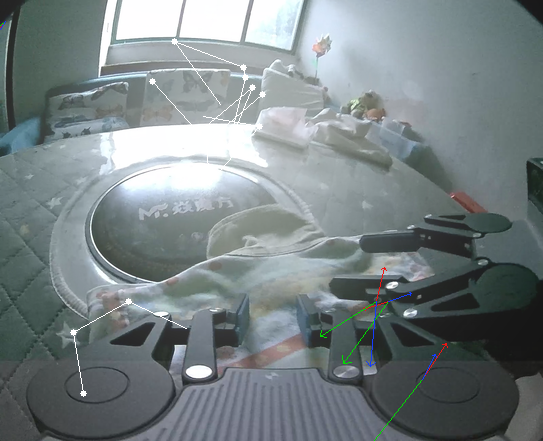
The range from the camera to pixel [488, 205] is 1186 millimeters.
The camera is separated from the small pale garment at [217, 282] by 178 millimeters.
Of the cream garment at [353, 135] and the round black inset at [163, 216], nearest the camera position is the round black inset.
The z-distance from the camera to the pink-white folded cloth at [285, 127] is 495 millimeters.
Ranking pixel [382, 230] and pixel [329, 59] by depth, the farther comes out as pixel [329, 59].
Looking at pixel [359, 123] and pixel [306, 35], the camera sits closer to pixel [359, 123].
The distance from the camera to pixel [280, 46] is 2345 millimeters.
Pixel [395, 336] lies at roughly 74 millimeters from the camera.
